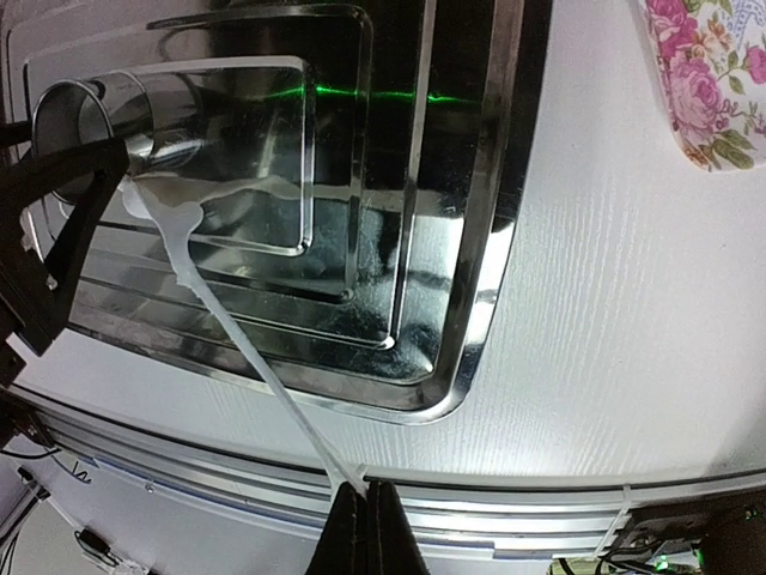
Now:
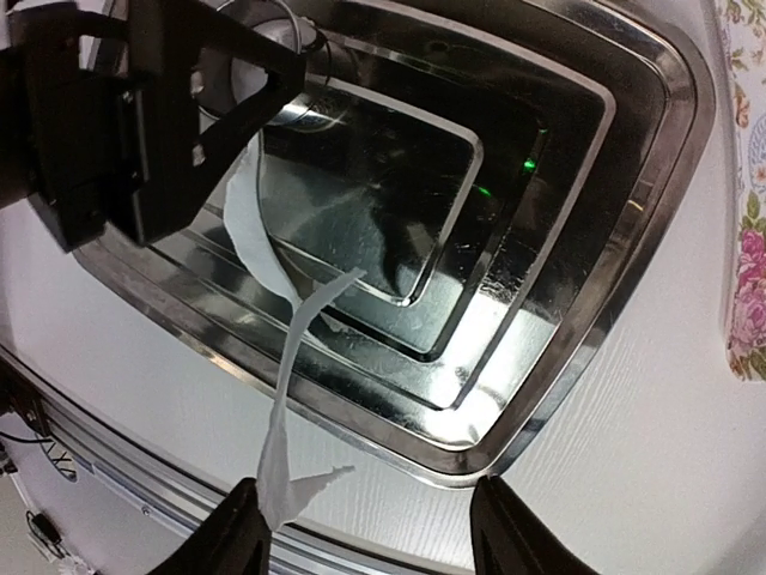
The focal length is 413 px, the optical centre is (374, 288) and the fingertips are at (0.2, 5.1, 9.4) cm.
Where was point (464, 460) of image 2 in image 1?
[421, 393]
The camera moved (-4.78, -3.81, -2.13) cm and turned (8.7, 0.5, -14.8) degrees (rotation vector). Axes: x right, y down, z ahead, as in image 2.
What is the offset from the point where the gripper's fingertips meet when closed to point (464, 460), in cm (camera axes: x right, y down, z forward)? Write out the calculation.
In image 1: (421, 393)
Lens distortion: too large to triangulate
Depth ≈ 20.8 cm
Right of the camera ≈ 4.9 cm
Down from the camera ≈ 9.4 cm
From the fingertips = (right, down, depth) - fingertips = (4.9, 9.4, 20.8) - (0.2, 5.1, 9.4) = (4.7, 4.3, 11.4) cm
Is that point where the fingertips would close? no
